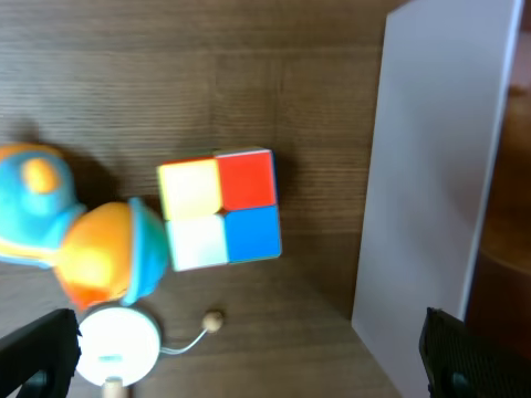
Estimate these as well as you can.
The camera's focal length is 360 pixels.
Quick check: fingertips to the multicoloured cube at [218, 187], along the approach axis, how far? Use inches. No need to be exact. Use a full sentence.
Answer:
Projected onto the approach axis, the distance from the fingertips to the multicoloured cube at [218, 187] comes to 3 inches.
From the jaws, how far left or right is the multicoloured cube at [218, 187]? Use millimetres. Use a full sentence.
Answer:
The arm's lateral step to align the jaws with the multicoloured cube at [218, 187] is 14 millimetres to the left.
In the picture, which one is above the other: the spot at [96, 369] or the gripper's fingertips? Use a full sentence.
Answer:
In the picture, the gripper's fingertips are above the spot at [96, 369].
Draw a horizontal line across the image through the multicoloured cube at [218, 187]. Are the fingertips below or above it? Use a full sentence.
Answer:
In the image, the fingertips are below the multicoloured cube at [218, 187].
